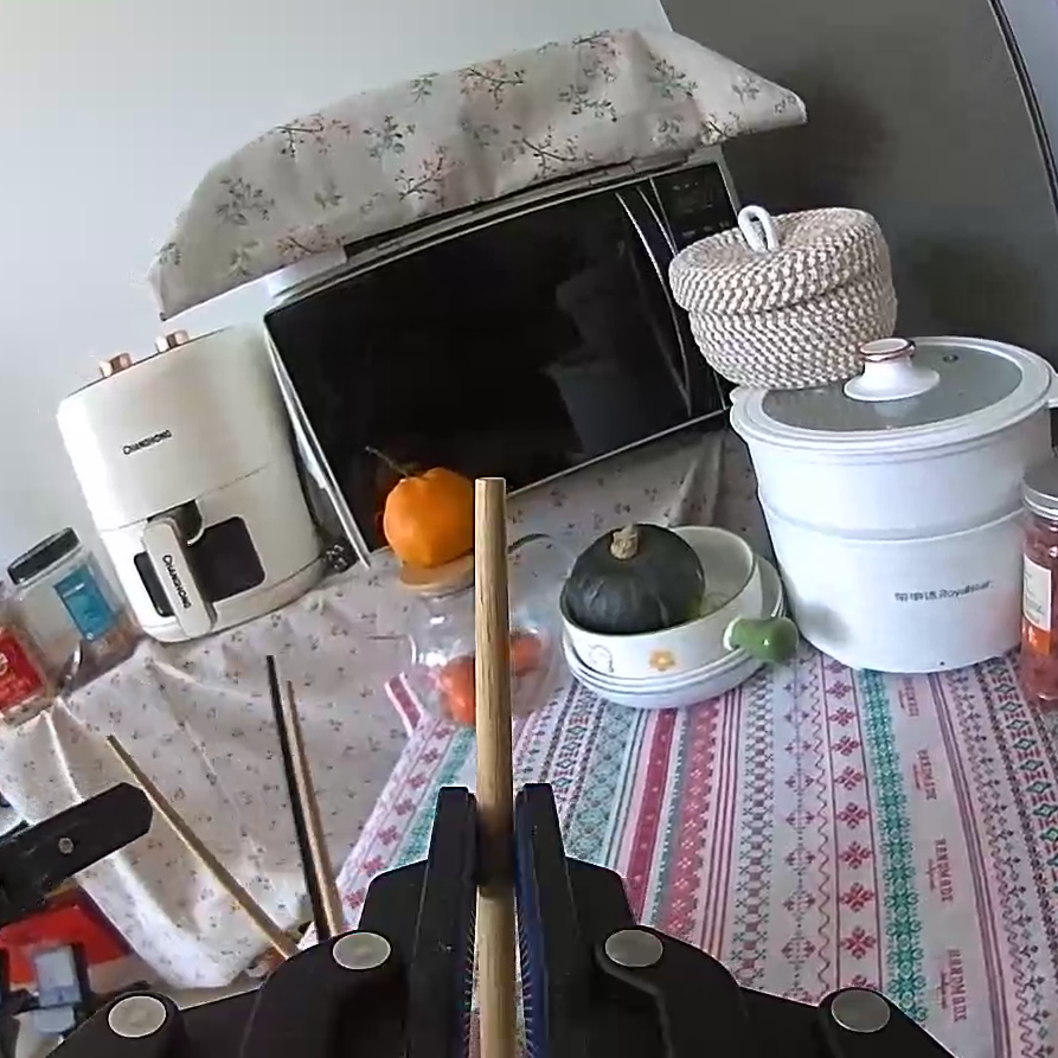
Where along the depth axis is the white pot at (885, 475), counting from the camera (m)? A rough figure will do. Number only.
0.36
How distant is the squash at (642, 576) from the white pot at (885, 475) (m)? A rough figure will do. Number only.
0.18
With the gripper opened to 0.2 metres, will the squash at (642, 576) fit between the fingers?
yes
